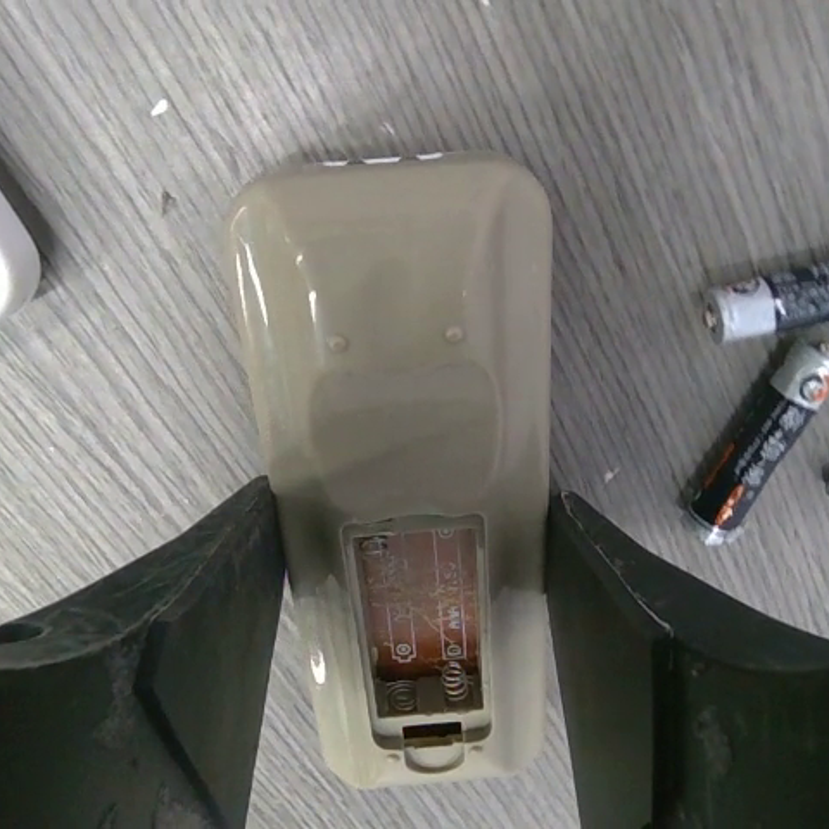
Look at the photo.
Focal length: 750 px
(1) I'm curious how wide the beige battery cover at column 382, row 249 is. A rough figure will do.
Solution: 0.05 meters
